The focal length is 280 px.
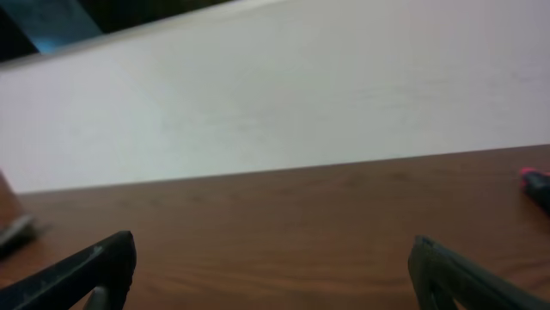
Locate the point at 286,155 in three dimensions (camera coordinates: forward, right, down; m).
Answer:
(0.633, 0.032, 0.004)

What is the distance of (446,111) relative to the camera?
0.53 metres

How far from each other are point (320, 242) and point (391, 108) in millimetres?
310

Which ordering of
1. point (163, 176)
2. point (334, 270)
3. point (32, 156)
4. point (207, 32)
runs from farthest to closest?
point (32, 156) → point (163, 176) → point (207, 32) → point (334, 270)

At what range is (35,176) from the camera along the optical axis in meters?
0.86

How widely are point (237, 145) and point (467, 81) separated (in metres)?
0.48

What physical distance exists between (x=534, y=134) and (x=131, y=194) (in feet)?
2.88

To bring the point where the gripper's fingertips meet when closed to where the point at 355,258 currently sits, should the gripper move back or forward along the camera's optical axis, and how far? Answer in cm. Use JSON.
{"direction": "forward", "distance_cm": 26.6}

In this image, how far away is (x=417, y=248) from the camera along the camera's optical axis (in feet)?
0.31

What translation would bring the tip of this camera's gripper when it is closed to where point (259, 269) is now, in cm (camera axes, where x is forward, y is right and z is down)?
(28.4, -1.8, 12.2)

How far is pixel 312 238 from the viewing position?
0.41 m

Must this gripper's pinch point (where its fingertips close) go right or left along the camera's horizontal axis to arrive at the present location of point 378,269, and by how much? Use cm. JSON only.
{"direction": "right", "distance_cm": 13.0}

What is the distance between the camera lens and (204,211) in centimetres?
54.9

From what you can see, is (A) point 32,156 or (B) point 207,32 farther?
(A) point 32,156

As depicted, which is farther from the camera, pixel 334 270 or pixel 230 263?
pixel 230 263

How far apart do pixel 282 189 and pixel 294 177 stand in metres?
0.05

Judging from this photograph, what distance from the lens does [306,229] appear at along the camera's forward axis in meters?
0.44

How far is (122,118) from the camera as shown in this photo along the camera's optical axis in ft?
2.29

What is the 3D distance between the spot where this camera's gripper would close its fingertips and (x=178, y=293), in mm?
333

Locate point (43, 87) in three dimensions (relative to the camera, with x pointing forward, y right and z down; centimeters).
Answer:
(72.1, -59.9, -17.3)

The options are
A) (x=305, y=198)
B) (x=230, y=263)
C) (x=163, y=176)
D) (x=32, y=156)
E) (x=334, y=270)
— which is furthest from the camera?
(x=32, y=156)

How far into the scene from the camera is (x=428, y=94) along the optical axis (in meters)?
0.53

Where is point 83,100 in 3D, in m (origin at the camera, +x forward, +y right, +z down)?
(0.705, -0.481, -0.136)

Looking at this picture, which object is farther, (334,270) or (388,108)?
(388,108)

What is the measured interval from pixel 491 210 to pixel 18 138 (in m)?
1.15

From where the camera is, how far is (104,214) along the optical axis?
24.47 inches

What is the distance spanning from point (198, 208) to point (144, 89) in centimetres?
31.5
